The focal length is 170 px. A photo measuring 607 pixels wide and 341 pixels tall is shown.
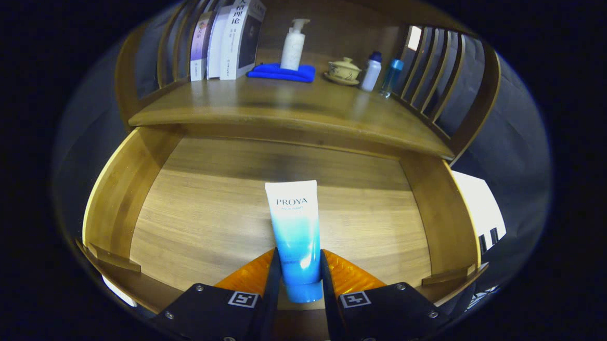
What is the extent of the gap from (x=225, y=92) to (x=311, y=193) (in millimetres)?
229

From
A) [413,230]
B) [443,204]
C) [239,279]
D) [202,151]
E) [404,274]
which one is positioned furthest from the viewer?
[202,151]

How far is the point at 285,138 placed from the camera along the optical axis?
0.311 m

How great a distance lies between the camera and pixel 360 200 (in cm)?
26.0

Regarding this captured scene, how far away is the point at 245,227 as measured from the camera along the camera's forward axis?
0.202 meters

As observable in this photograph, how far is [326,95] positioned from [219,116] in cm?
18.0

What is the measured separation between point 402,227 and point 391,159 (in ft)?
0.578

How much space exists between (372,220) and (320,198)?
9.2 centimetres

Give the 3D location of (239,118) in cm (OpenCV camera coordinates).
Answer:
(-6.9, -6.5, 16.8)

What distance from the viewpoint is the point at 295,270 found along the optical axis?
0.353 feet

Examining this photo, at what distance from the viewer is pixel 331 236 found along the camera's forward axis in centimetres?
21.4

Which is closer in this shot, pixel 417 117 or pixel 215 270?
pixel 215 270

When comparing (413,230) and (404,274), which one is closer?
(404,274)

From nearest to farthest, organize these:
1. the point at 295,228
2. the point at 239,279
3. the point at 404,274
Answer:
the point at 239,279 → the point at 295,228 → the point at 404,274

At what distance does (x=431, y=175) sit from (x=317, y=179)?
21.1cm

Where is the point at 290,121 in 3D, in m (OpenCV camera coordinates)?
(-0.014, -0.061, 0.177)

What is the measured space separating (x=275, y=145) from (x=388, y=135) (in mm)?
196

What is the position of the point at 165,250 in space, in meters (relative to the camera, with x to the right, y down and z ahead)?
(-0.191, 0.122, 0.149)

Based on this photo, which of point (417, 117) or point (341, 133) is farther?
point (417, 117)

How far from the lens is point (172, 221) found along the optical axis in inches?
7.13

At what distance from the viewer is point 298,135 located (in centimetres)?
30.6

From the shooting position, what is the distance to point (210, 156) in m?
0.267

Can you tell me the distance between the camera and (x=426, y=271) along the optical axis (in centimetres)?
18.4
